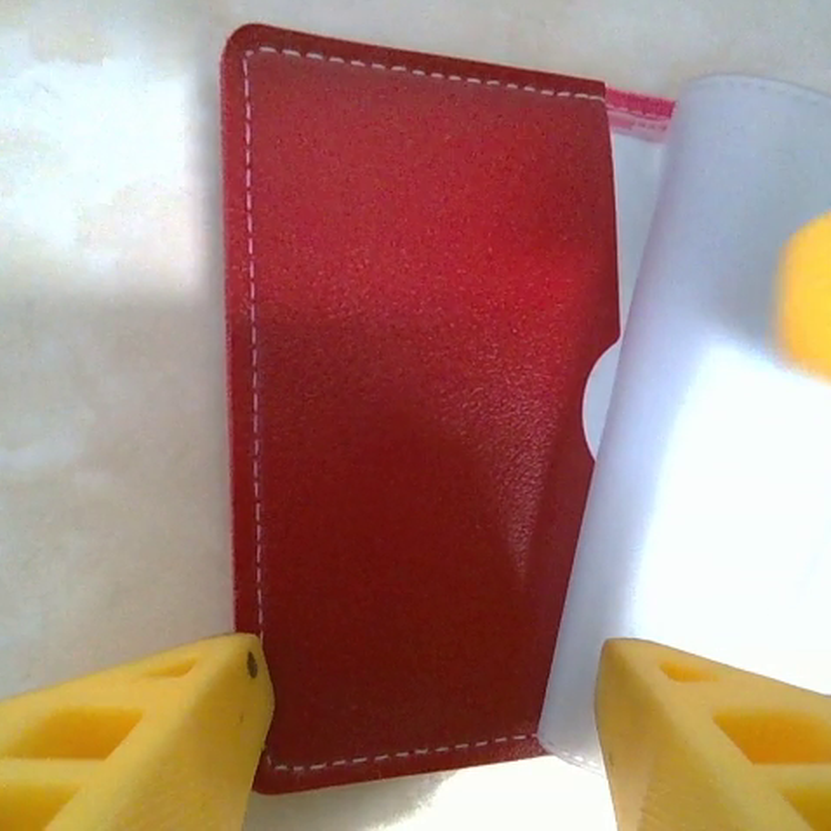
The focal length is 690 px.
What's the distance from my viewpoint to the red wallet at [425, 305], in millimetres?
99 mm.
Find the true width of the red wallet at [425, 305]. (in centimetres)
5.3 cm.
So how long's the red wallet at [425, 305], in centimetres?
10.5 cm.
